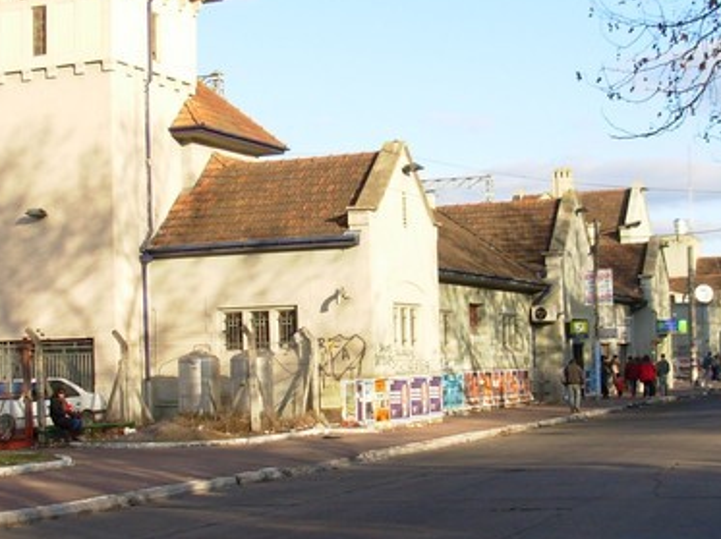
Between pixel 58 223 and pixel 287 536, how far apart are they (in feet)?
74.9

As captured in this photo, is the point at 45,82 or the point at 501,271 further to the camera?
the point at 501,271

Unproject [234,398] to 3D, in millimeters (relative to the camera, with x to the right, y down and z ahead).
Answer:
(-2917, 3009, 30980)

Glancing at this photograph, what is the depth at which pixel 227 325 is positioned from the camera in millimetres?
34671

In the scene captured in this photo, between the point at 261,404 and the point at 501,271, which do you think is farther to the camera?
the point at 501,271

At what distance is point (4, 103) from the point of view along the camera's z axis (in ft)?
118

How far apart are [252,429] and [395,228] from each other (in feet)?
26.5

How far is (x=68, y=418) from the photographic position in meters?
27.8

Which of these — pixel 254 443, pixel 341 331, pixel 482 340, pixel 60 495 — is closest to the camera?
pixel 60 495

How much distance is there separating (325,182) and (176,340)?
5735 mm

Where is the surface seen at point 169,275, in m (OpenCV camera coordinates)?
(-5.01, 0.16, 35.09)

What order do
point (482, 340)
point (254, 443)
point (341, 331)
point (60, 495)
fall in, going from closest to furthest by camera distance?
point (60, 495), point (254, 443), point (341, 331), point (482, 340)

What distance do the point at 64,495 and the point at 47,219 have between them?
18.5 m

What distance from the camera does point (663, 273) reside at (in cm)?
6912

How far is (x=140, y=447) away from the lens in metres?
27.0

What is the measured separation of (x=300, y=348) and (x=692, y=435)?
9710 millimetres

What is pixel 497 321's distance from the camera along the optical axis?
146 feet

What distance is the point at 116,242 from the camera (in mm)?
34145

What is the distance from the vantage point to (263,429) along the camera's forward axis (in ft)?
96.9

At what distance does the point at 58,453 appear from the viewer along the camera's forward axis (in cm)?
2496

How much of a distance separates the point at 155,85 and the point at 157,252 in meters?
4.49

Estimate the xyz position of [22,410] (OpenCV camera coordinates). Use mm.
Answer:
(-6869, 2868, 27140)
